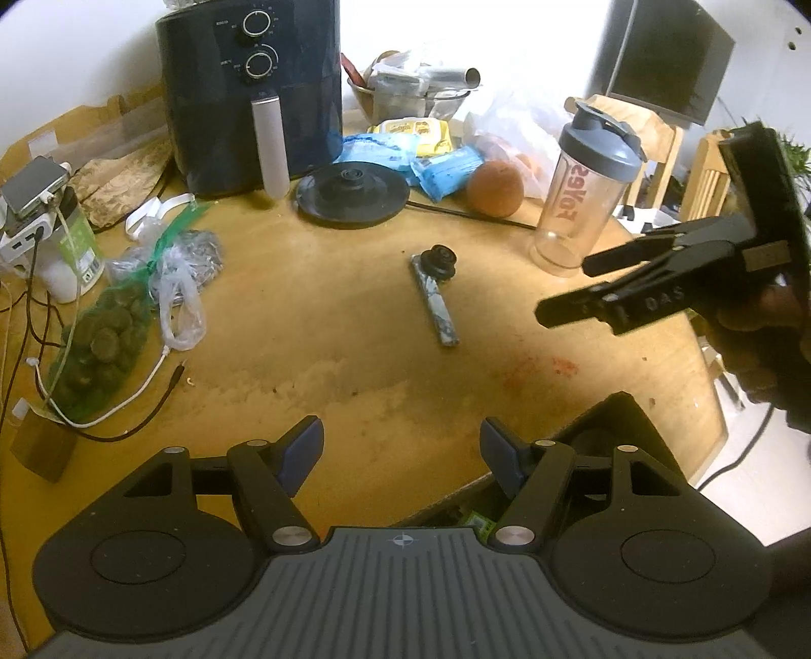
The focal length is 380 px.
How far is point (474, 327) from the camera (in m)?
0.370
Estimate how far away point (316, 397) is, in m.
0.310
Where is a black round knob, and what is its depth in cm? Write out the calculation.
Location: (439, 261)
Opposite edges: (426, 249), (453, 276)
Span in pixels = sqrt((453 - 426)^2 + (276 - 249)^2) = 38 px
Physical span: about 4.0 cm
Distance = focal length * physical span / span in pixels = 380 * 4.0 / 38 = 40.0 cm
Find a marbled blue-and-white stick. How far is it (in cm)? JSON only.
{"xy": [437, 303], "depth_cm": 36.9}
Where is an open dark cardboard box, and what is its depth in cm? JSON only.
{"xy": [608, 426], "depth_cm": 26.2}
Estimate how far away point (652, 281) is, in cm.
15.6
